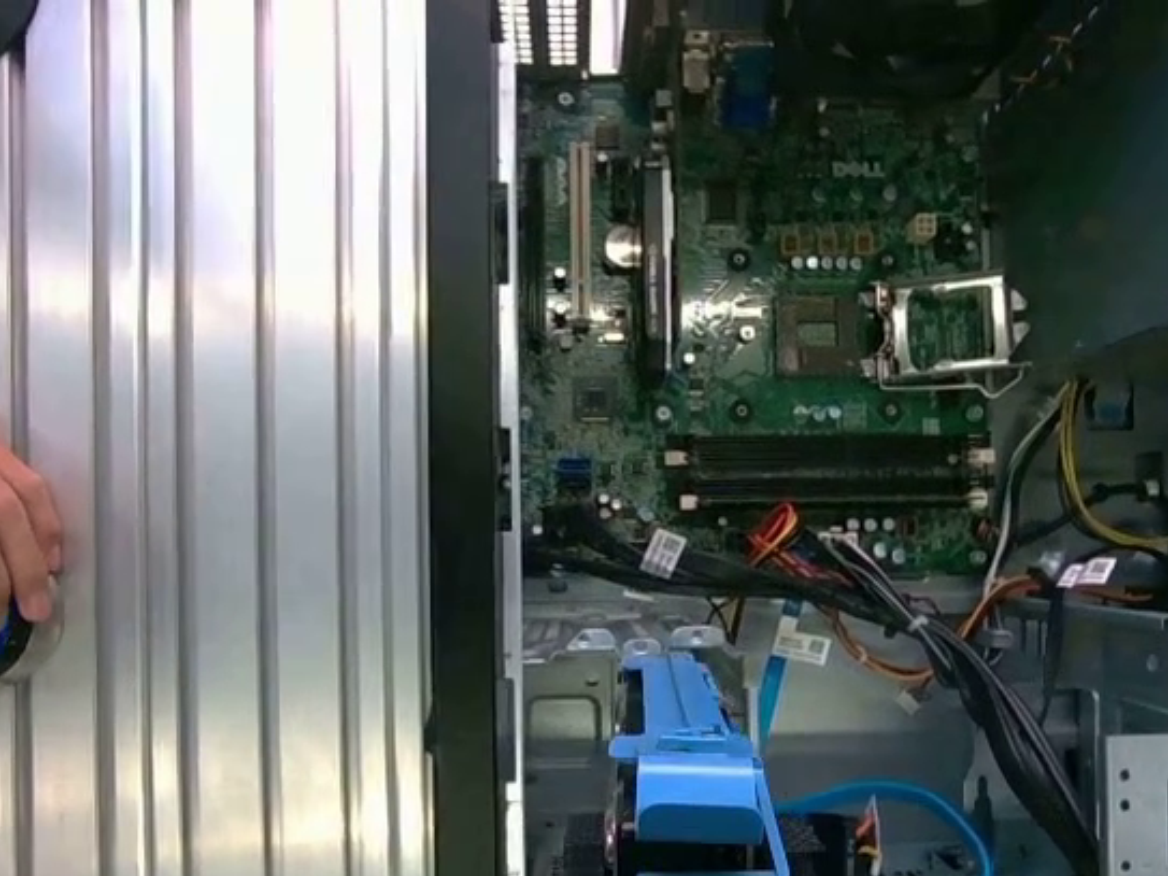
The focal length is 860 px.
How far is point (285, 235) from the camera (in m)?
0.424
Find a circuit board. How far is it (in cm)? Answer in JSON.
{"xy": [827, 203], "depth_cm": 42.3}
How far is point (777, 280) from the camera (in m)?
0.421
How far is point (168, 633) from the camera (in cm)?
41.9
